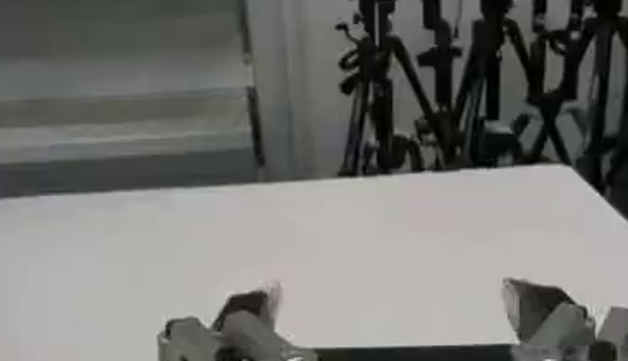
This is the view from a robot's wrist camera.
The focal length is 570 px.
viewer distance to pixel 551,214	22.9 inches.
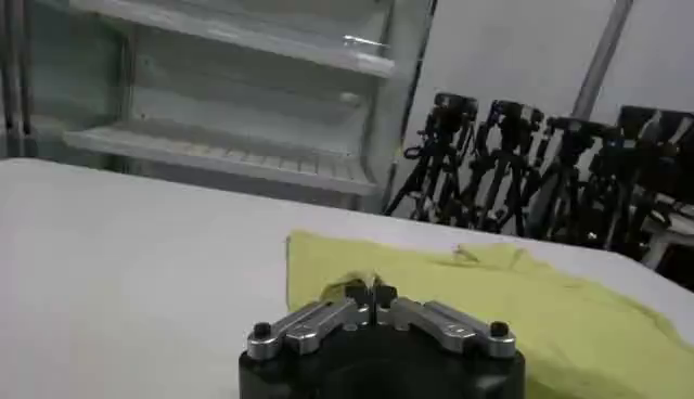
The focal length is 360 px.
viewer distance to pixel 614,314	19.1 inches.
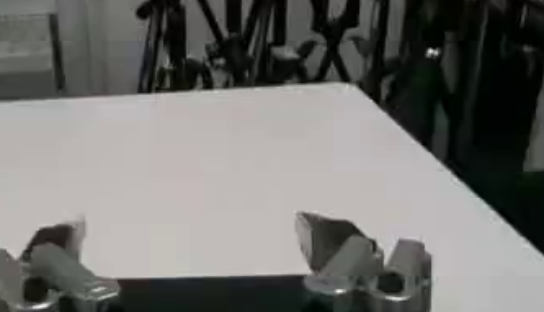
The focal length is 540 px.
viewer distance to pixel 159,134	23.7 inches.
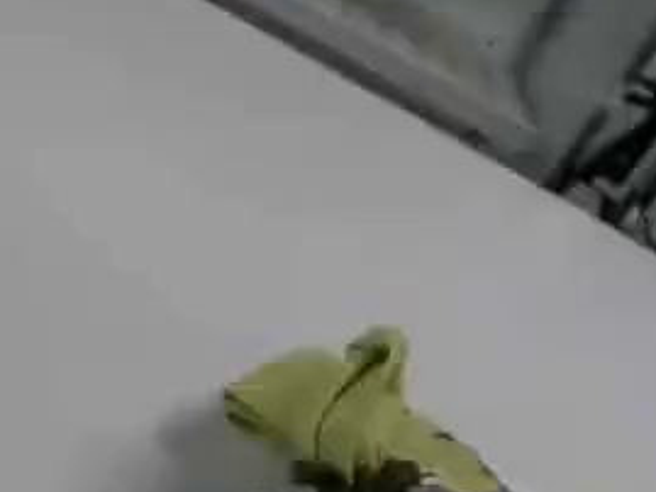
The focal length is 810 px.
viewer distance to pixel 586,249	23.4 inches.
